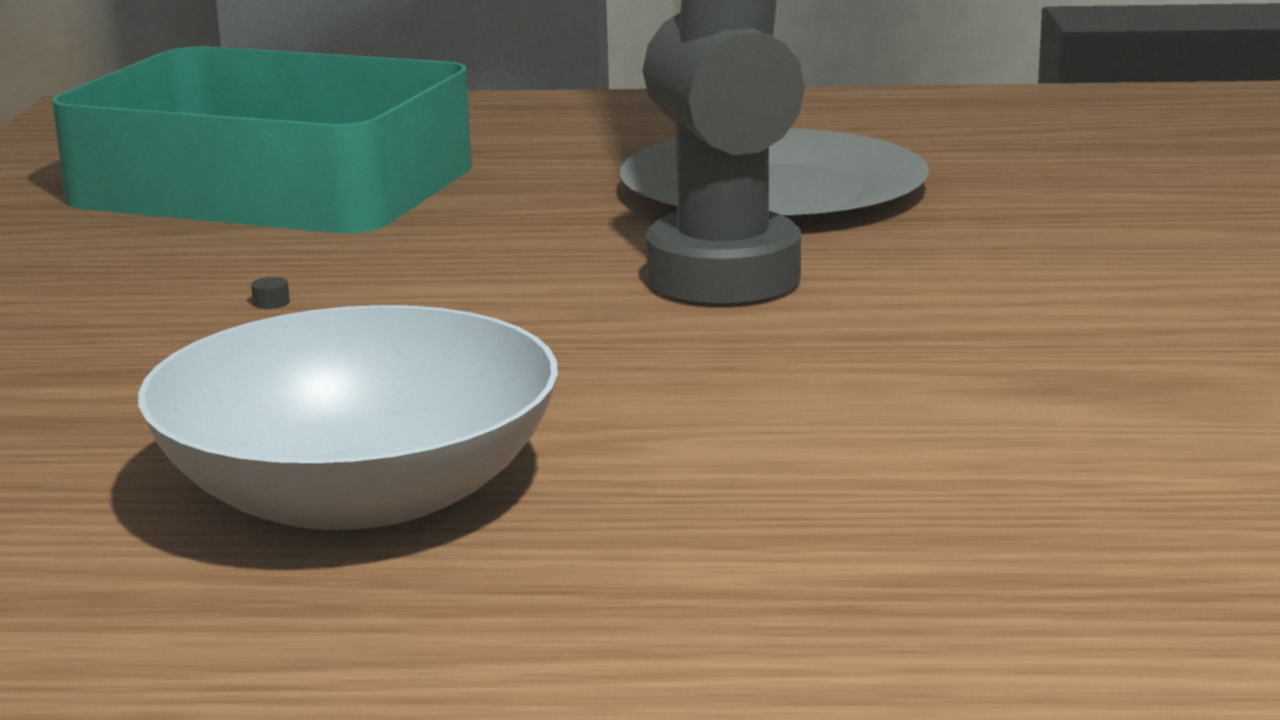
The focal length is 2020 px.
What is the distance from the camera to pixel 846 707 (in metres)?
0.76

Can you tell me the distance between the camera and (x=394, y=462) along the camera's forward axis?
84.4 centimetres

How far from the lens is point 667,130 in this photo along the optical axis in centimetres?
152.9

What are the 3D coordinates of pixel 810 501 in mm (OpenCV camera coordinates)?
(78, 65, 924)

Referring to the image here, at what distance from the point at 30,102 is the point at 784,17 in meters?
1.61

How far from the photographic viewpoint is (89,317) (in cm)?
117.4

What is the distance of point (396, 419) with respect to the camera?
997 millimetres

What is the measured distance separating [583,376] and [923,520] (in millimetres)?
239

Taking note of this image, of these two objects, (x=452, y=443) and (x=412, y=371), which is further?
(x=412, y=371)

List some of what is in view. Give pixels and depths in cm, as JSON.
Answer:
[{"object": "bowl", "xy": [350, 411], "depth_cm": 100.0}, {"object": "bin", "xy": [265, 153], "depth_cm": 130.9}]

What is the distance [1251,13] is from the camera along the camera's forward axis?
2.63 metres

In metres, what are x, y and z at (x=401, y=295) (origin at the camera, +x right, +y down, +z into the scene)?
(-0.142, -0.038, 1.197)

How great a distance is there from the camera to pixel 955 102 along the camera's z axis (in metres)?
1.59

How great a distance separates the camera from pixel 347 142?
1.29 metres

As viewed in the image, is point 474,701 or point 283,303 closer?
point 474,701

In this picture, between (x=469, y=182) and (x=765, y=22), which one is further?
(x=469, y=182)

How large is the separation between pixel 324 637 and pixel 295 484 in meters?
0.07

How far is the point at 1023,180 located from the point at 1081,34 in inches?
48.54
